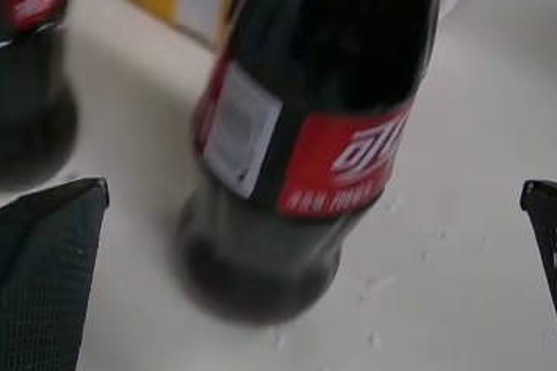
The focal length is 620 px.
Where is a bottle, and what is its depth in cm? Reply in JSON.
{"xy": [302, 110], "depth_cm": 13.7}
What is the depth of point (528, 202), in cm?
10.1
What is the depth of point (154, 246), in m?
0.225
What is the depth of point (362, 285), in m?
0.229
